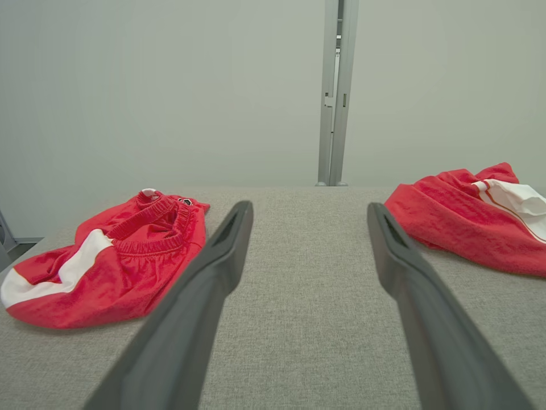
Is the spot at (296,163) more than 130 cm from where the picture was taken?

No

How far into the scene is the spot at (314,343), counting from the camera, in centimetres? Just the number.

23.5

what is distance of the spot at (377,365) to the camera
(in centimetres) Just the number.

21.6

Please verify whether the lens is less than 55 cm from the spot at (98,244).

Yes

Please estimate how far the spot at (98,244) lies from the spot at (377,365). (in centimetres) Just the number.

28.4

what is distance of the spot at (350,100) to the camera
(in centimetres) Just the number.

73.6

